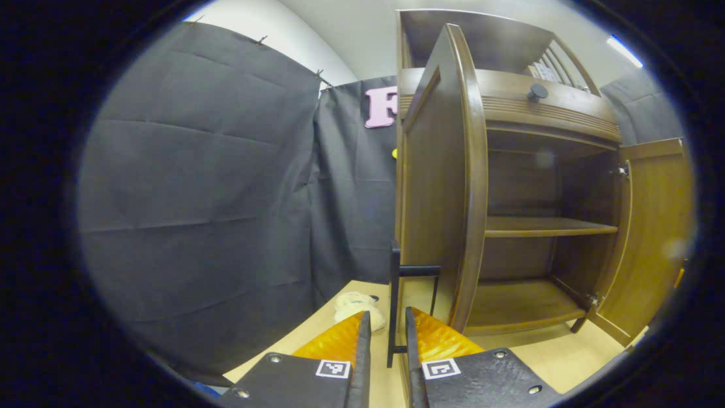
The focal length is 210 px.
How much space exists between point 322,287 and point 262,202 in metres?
0.692

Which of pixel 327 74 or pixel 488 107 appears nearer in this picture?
pixel 488 107

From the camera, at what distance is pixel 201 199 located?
673mm

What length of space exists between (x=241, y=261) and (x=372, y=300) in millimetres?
618

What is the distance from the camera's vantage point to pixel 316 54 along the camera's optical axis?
1792 millimetres

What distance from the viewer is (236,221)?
82.0cm

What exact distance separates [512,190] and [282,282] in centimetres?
114.5

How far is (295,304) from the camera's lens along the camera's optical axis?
3.349ft

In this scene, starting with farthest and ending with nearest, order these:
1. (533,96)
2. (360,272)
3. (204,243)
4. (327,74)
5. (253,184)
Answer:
(327,74)
(360,272)
(253,184)
(204,243)
(533,96)

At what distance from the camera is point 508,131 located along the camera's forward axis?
323 mm

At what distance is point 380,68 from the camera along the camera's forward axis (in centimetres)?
253.6

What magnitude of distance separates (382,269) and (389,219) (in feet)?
1.088

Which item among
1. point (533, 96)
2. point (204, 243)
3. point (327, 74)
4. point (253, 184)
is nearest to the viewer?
point (533, 96)

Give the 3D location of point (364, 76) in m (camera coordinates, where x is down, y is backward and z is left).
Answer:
(-2.313, -2.767, 0.019)

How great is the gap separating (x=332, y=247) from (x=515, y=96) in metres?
1.217

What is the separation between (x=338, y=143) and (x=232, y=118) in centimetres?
70.5

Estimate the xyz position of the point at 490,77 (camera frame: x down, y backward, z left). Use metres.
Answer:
(-0.316, -0.307, -0.269)

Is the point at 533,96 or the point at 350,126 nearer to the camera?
the point at 533,96

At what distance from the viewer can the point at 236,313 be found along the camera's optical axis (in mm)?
720

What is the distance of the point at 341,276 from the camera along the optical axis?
1225 millimetres

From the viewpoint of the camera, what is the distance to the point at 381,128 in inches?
47.20

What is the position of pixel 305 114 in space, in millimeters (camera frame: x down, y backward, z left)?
(-686, -1263, 401)
